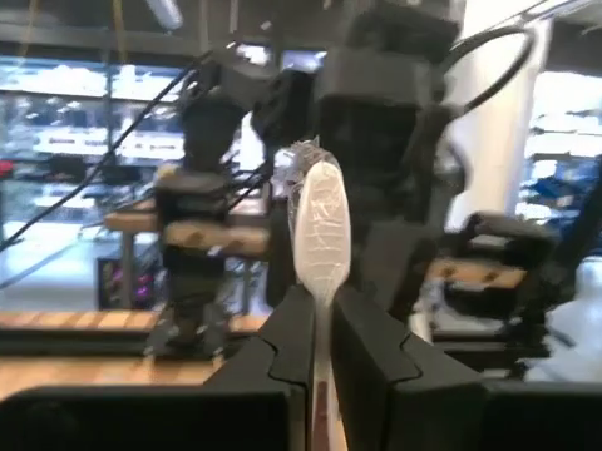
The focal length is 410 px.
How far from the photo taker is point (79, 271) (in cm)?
360.0

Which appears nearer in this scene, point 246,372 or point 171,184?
point 246,372

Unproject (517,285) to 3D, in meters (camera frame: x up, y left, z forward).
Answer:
(-0.029, -0.104, 0.199)

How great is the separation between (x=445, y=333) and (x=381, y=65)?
68.9cm

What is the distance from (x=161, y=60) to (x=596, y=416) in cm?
458.4

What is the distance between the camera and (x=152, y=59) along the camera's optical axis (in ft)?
13.247

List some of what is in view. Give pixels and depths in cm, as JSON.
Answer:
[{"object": "plastic-wrapped white toothbrush", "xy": [320, 238], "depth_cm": 10.2}]

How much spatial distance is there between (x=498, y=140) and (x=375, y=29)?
4432 mm

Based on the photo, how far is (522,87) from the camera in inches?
159.13

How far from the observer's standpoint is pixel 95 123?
4.065 m

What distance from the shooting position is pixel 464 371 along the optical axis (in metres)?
0.063

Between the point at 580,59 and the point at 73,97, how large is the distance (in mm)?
5414

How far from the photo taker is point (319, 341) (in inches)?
3.69

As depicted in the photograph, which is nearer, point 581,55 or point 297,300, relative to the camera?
point 297,300

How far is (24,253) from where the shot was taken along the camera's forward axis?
3.843 metres

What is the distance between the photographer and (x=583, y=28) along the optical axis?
4492 mm

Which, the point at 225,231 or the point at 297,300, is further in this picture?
the point at 225,231

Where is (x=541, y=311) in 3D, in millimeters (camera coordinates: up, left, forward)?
(-151, -419, 719)
